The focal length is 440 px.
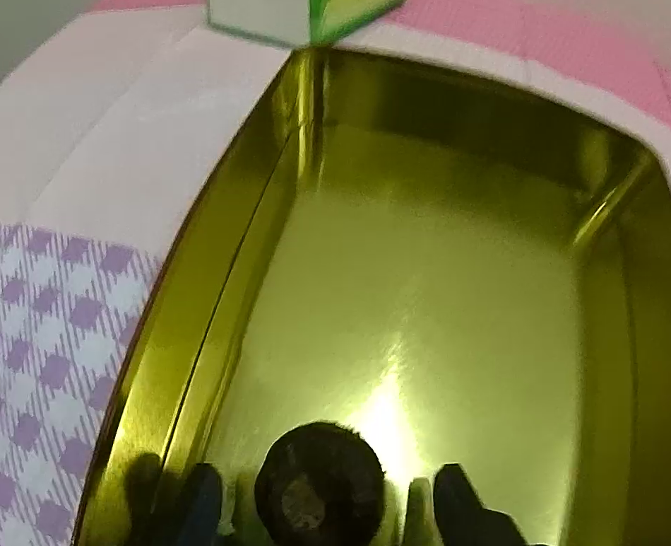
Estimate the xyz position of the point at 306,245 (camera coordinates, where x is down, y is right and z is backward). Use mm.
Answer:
(-11, -11, -172)

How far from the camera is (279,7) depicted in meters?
0.24

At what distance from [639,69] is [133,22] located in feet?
1.47

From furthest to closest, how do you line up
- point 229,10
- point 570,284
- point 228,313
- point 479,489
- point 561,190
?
point 229,10
point 561,190
point 570,284
point 228,313
point 479,489

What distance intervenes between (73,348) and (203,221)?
78mm

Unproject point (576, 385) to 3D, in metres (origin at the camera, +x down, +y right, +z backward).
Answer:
(0.039, 0.094, -0.147)

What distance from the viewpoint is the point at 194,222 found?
12.3cm

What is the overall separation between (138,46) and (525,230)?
0.29 m

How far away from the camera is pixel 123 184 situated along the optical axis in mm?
192

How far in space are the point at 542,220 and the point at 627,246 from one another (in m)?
0.05

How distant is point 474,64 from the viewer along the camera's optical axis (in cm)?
26.6

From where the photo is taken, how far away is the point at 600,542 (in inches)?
4.51

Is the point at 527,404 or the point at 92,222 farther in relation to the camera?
the point at 92,222

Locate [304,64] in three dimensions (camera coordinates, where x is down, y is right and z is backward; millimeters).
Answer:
(-91, -13, -174)

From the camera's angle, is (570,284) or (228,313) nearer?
(228,313)

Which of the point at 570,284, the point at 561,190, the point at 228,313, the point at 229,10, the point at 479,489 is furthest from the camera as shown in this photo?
the point at 229,10

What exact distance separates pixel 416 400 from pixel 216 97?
0.635ft

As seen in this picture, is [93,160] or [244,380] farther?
[93,160]

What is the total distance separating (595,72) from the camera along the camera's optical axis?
11.25 inches

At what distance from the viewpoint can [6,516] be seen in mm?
110

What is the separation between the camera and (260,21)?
0.842 ft

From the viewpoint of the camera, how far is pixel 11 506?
0.11 metres

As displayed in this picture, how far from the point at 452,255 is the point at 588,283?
6.6 cm
